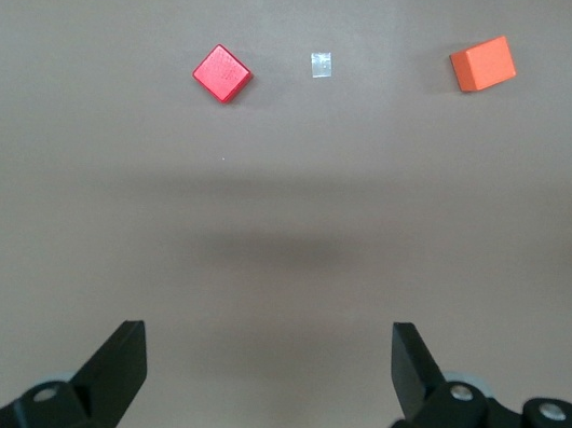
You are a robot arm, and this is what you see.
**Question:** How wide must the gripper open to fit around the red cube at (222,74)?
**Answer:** 0.054 meters

